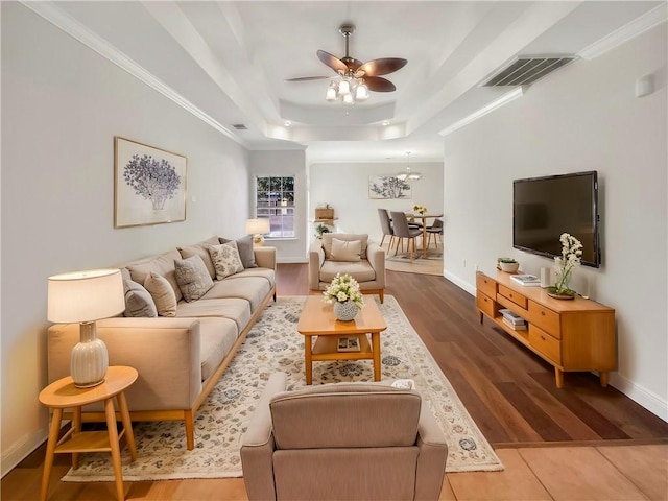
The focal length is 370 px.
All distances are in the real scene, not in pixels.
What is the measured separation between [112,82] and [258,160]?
16.7 ft

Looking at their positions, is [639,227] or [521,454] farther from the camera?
[639,227]

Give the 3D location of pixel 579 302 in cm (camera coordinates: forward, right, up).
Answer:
(280, 188, -40)

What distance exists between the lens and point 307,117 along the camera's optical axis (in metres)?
6.36

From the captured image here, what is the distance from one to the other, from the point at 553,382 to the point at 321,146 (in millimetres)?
6139

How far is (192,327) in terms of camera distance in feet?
6.58

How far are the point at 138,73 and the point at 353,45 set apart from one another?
6.92ft

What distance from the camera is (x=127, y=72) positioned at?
306 cm

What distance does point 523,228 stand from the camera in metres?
3.76

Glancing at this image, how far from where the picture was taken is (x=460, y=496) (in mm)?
1704

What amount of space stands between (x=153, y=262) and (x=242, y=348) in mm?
1109

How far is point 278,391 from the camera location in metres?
1.50

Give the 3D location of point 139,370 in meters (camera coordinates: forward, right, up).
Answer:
(2.01, -1.07, -0.65)

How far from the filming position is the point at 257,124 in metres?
5.70

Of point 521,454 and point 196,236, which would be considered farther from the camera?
point 196,236

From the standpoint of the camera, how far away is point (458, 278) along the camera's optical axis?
19.5 ft

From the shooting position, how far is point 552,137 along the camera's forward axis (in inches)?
132

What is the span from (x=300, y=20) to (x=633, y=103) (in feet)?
8.77

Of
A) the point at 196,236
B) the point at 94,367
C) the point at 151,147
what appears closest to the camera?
the point at 94,367

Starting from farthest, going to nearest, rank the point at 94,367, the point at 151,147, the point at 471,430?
the point at 151,147
the point at 471,430
the point at 94,367

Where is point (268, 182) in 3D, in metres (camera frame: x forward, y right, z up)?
(8.04, -1.43, 1.50)

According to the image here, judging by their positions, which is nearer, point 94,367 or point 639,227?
point 94,367

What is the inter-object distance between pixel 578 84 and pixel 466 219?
9.00 feet
